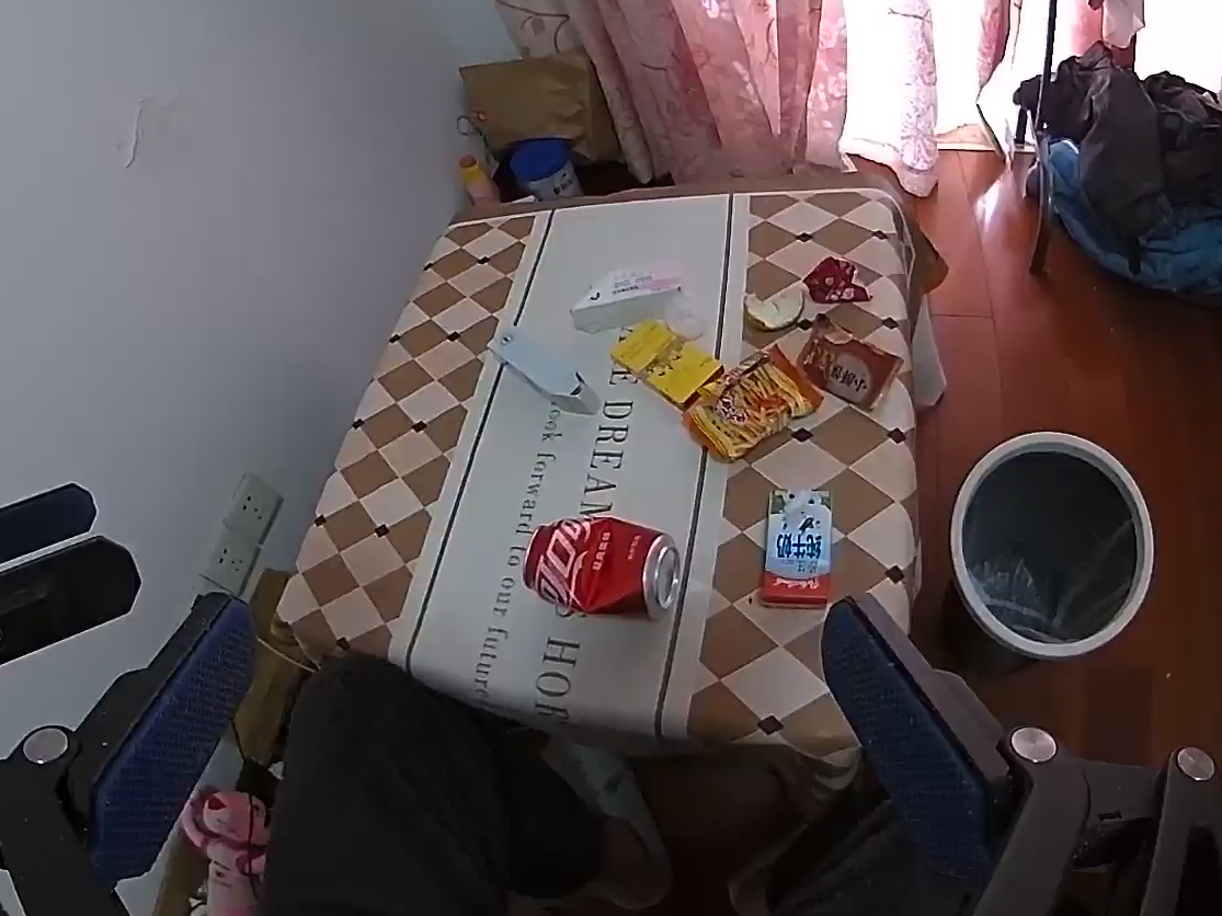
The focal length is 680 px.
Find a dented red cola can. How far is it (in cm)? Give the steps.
Location: (603, 568)
Endpoints: (523, 565), (678, 565)
Apparent span = 678 - 523 = 155 px
Actual span ≈ 11.6 cm
Distance from the camera = focal length · actual span / apparent span = 680 · 11.6 / 155 = 50.9 cm
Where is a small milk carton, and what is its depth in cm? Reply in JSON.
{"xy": [800, 549], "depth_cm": 45.0}
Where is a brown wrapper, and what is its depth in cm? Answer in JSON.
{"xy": [847, 368], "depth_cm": 52.9}
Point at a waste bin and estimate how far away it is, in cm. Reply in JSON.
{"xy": [1052, 544], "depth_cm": 66.5}
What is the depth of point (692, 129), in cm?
112.2
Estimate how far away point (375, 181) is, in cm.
119.4
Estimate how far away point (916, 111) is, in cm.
103.6
